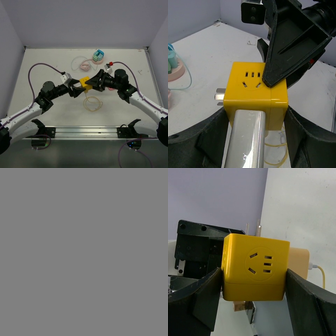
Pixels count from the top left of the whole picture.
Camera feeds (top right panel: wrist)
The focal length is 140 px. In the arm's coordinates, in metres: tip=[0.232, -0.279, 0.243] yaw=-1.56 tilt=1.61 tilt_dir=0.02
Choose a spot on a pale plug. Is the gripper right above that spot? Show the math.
Pale plug: at (245, 139)
Going straight down, the gripper lands at: (257, 107)
Gap right in the image ≈ -0.010 m
Gap up in the image ≈ -0.043 m
Image right, in the arm's axes = (cos(yaw), sin(yaw)) = (cos(-1.56), sin(-1.56)) = (0.011, -1.000)
Image up, in the arm's axes = (-sin(yaw), cos(yaw)) = (1.000, 0.011)
Move = gap right · image right + gap up · image up = -0.010 · (0.011, -1.000) + (-0.043) · (1.000, 0.011) = (-0.043, 0.010) m
Goal = tip + move = (0.232, -0.279) + (-0.043, 0.010) = (0.189, -0.269) m
Distance to move = √((-0.043)² + 0.010²) = 0.044 m
Lined up (within 0.02 m)? 0.044 ≥ 0.02, so no
